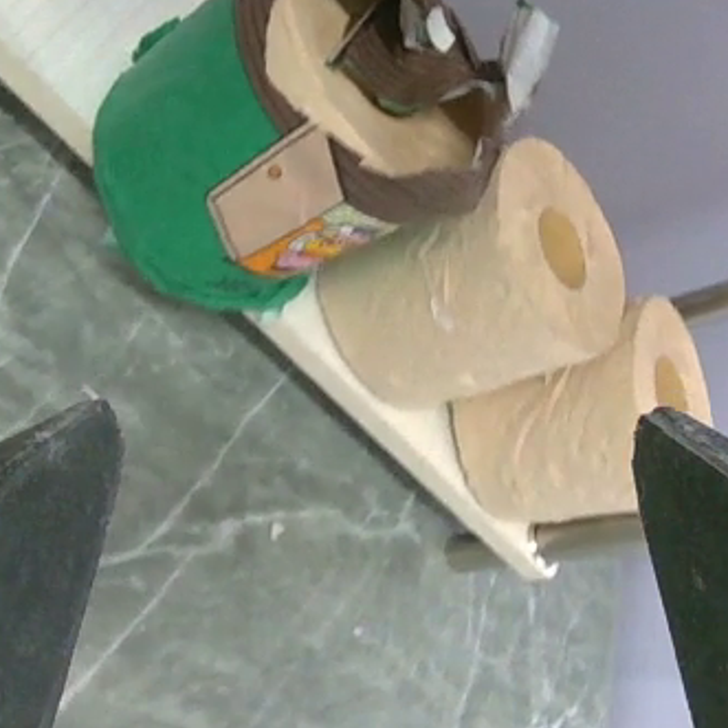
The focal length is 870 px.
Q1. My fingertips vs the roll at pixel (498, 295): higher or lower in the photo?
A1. lower

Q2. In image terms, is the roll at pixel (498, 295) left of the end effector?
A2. no

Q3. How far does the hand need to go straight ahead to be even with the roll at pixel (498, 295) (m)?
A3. 0.154 m

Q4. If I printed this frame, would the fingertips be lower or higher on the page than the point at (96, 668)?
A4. higher

